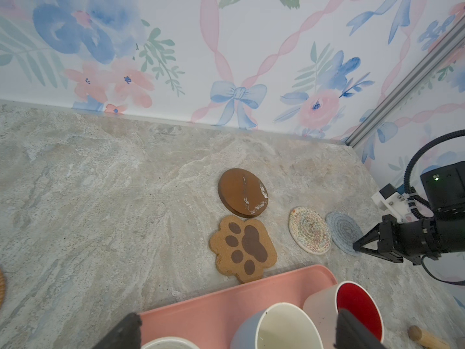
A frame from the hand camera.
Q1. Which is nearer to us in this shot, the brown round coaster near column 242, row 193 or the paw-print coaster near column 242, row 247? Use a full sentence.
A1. The brown round coaster near column 242, row 193 and the paw-print coaster near column 242, row 247 differ in depth, and the closer of them is the paw-print coaster.

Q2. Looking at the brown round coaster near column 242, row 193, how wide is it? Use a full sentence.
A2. To fit around the brown round coaster near column 242, row 193, the fingers should spread 0.105 m.

